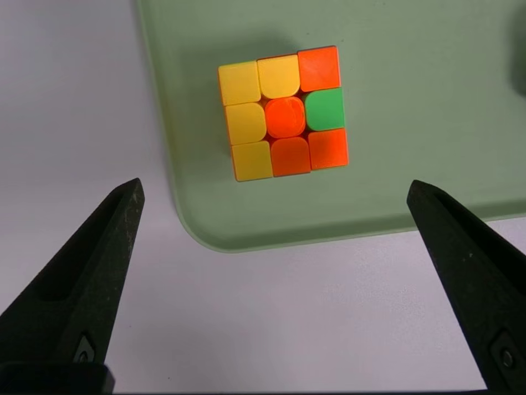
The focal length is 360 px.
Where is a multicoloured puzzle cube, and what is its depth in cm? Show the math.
Pixel: (285, 113)
Opposite edges: (276, 57), (296, 174)
Span in pixels = √((296 − 276)² + (174 − 57)²) = 119 px
Actual span ≈ 5.5 cm
Depth = focal length × actual span / span in pixels = 360 × 5.5 / 119 = 16.6 cm
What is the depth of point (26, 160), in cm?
23.4
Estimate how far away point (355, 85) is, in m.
0.217
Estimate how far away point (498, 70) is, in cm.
21.3
